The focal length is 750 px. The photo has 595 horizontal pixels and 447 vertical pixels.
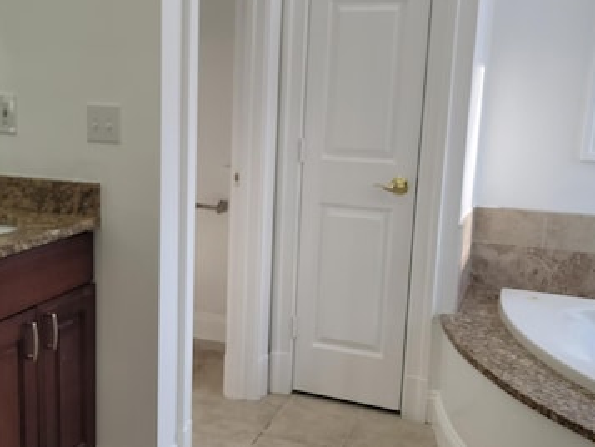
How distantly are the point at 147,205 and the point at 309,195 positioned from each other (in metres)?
1.02

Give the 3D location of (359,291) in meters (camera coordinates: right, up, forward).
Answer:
(0.24, -0.27, 3.05)

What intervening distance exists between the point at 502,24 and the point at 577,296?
1151mm

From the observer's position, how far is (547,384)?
2.36 m

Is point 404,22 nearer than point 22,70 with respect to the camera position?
No

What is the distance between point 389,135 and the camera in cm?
292

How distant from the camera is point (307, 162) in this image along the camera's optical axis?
119 inches

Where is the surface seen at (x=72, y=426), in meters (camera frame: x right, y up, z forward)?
(-0.68, -0.61, 2.20)

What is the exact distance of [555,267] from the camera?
3269 millimetres

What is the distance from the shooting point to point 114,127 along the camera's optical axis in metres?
2.14

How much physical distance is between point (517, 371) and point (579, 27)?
1.45 metres

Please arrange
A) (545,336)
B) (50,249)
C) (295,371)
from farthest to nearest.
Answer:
1. (295,371)
2. (545,336)
3. (50,249)

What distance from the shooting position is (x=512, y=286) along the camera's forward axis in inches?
131

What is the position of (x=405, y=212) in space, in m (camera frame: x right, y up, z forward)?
(0.41, 0.04, 2.94)

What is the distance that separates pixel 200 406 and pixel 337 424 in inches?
21.6

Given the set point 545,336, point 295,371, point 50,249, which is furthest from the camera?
point 295,371

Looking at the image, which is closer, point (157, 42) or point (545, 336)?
point (157, 42)

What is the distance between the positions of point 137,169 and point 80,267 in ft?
1.11

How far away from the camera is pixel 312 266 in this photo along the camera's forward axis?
309cm

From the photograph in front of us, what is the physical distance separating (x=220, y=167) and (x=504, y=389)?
1742 millimetres

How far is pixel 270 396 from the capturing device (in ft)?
10.4

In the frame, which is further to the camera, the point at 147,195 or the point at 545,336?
the point at 545,336

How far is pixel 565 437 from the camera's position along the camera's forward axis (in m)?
2.15
